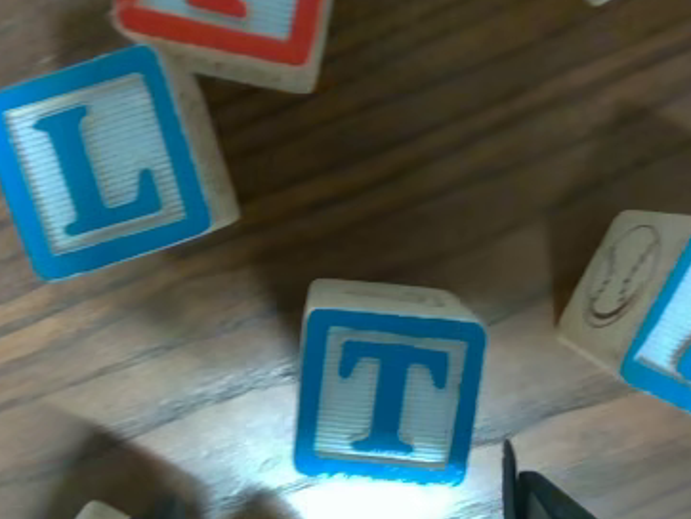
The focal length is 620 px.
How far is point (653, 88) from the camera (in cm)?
12.5
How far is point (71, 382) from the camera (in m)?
0.14
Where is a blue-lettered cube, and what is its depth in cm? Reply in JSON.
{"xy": [98, 132], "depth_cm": 9.6}
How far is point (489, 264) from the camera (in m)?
0.13
